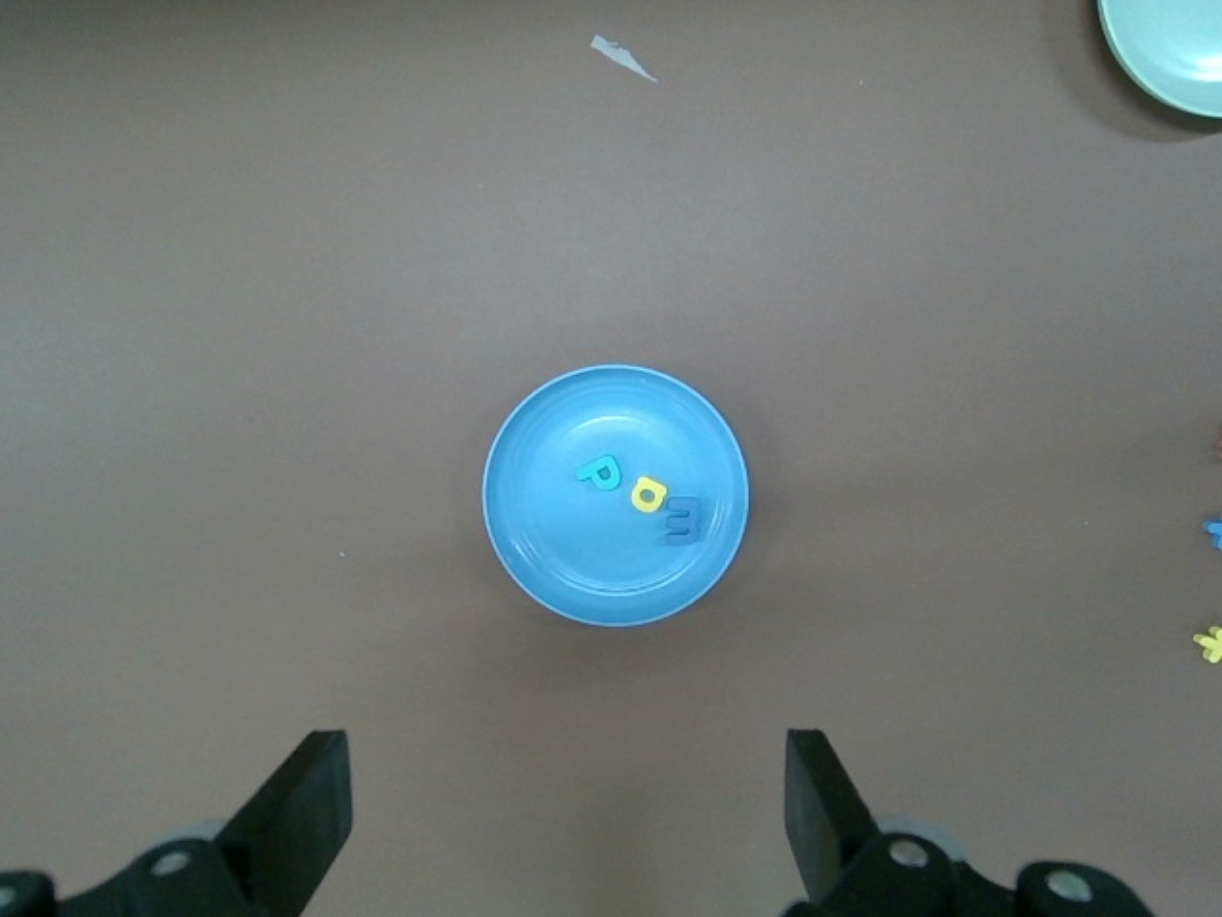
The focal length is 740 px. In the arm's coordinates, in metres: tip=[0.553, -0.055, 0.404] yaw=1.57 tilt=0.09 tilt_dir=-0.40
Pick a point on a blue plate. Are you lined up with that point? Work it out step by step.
Blue plate: at (569, 558)
Spot straight below the gripper: (621, 458)
Error right in the image ~ -0.041 m
Error up in the image ~ -0.077 m
Image right, in the arm's axes = (cos(yaw), sin(yaw)) = (cos(1.57), sin(1.57)) = (0.001, 1.000)
Image up, in the arm's axes = (-sin(yaw), cos(yaw)) = (-1.000, 0.001)
Move = error right * image right + error up * image up = -0.041 * (0.001, 1.000) + (-0.077) * (-1.000, 0.001) = (0.077, -0.041) m
Goal = tip + move = (0.553, -0.055) + (0.077, -0.041) = (0.630, -0.096) m
Distance to move = sqrt(0.077**2 + (-0.041)**2) = 0.087 m
Lined up (within 0.02 m)? 0.087 >= 0.02, so no
